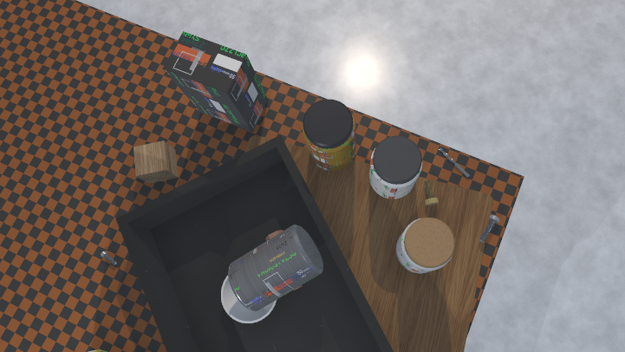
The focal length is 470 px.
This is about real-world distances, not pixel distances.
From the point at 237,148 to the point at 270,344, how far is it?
302mm

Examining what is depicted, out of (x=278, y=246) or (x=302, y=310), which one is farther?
(x=302, y=310)

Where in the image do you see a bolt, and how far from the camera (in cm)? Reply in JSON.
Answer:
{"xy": [489, 227], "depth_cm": 67.8}

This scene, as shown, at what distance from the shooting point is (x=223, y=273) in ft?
2.322

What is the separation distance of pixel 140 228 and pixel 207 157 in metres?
0.148

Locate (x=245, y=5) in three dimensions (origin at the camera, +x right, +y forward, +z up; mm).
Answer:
(-232, 1613, 591)

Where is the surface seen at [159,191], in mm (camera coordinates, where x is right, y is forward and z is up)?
(-243, 753, -24)

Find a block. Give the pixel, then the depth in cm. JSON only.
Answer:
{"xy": [155, 162], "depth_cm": 71.4}

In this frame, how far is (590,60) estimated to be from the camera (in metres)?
1.448

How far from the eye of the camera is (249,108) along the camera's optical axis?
27.79 inches

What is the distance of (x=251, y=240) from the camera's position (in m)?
0.716

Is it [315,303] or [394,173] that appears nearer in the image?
[394,173]

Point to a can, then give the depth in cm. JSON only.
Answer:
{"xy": [275, 268], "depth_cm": 60.0}

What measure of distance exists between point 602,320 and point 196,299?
113.6cm

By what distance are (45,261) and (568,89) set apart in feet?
4.763

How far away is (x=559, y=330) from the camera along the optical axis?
4.173 feet

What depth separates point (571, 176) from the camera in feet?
4.486

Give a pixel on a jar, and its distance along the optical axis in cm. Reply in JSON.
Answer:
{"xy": [426, 245], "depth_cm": 57.7}

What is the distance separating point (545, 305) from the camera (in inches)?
50.80

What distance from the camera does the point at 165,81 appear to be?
799mm
